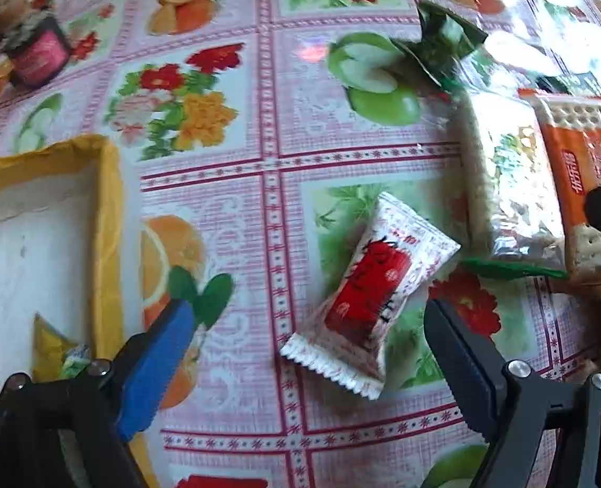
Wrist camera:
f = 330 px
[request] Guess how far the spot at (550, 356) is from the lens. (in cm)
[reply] 11.0cm.
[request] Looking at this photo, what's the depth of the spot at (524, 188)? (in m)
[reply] Estimated at 0.117m.
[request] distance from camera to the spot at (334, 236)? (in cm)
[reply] That's 13.4cm.
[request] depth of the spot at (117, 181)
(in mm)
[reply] The spot at (117, 181) sits about 116mm away.
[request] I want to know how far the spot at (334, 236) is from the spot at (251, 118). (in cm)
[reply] Roughly 7.6cm in a straight line.
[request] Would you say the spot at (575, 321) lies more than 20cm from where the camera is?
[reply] No.
